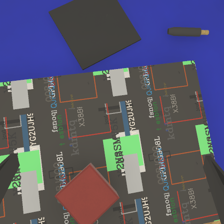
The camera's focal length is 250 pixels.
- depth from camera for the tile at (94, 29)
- 11in
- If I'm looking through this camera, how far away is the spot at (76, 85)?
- 10in
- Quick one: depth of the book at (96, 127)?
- 10in
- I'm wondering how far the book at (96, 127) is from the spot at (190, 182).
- 4in
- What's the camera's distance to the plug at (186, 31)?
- 11in
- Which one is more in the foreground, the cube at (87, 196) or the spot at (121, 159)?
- The cube at (87, 196)
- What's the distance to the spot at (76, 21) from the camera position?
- 11in
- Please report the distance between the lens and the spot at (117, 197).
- 8in
